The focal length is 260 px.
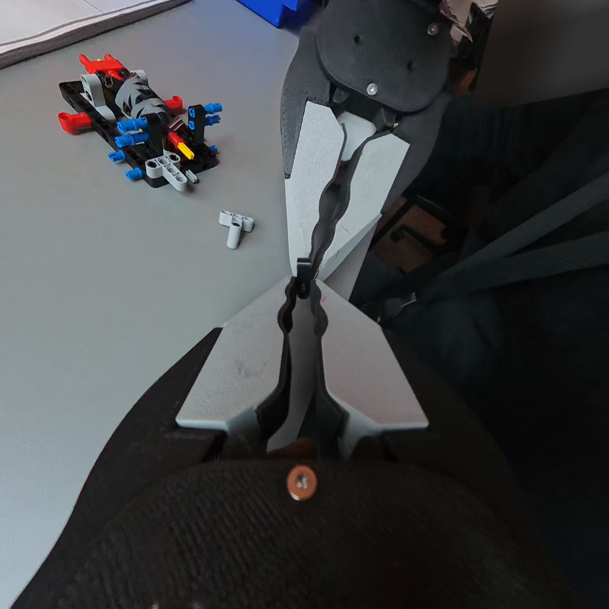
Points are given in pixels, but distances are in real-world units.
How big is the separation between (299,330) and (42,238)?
15.0 cm

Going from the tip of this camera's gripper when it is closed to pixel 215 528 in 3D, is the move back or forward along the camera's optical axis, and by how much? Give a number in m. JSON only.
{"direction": "back", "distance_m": 0.108}

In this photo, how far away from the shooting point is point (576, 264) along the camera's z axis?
146 mm

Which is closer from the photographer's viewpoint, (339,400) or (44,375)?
(339,400)

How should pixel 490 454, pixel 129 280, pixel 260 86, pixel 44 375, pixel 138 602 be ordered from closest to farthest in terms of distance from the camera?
pixel 138 602 → pixel 490 454 → pixel 44 375 → pixel 129 280 → pixel 260 86

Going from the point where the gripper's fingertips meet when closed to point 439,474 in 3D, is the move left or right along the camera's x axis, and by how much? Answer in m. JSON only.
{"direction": "right", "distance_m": 0.029}

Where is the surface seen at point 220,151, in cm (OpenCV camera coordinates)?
(-6.9, -12.7, 21.2)

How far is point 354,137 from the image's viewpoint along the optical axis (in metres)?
0.161

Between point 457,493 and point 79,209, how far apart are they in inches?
8.30

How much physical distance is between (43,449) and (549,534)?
0.705 feet

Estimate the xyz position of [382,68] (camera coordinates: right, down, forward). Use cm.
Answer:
(4.1, -12.4, 13.4)

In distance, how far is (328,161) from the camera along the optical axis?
145mm

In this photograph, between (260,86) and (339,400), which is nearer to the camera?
(339,400)

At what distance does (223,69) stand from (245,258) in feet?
0.741

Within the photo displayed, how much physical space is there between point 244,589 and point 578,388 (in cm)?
17.1

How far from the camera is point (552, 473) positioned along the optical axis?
11.6cm

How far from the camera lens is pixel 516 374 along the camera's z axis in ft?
0.492

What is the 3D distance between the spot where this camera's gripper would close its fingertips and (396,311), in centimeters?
12.2

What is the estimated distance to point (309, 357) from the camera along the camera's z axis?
16.7cm

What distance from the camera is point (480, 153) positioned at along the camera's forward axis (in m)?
0.290

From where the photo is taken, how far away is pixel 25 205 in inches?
5.48

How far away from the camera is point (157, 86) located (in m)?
0.215

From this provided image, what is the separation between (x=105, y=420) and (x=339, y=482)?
11.8cm

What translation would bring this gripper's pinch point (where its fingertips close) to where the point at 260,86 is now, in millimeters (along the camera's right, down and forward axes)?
(-47, -218, 121)

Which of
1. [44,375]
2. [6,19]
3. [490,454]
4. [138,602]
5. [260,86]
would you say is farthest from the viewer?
[260,86]

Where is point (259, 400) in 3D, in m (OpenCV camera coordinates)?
(-0.012, 0.026, 0.070)

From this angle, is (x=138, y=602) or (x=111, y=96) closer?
(x=138, y=602)
